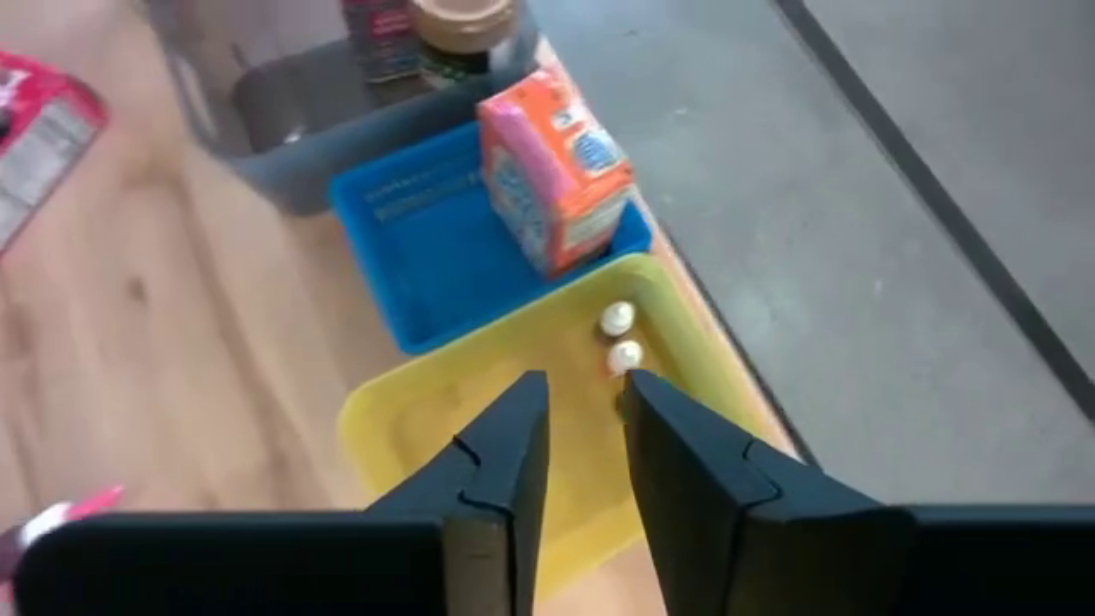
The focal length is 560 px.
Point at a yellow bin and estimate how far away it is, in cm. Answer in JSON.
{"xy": [413, 408], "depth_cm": 32.8}
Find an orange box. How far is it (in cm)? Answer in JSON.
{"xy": [556, 168], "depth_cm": 24.1}
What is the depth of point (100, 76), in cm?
38.0
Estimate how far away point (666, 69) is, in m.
1.428
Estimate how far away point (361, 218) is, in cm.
32.0
